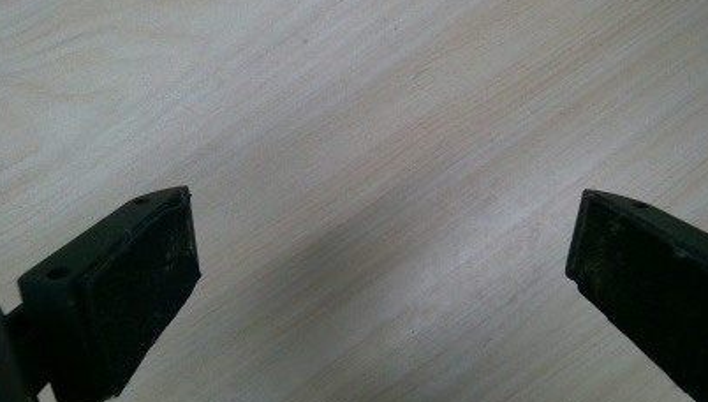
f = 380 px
Tell me the distance between the camera and pixel <189, 351>. (in mm) 138
Report the depth value at pixel <488, 277>. (in mm) 155
Say the depth of pixel <154, 29>. (in mm) 145
Give the depth of pixel <608, 385> relative to the camera. (in mm) 157
Camera distance of pixel <256, 89> in mm? 148
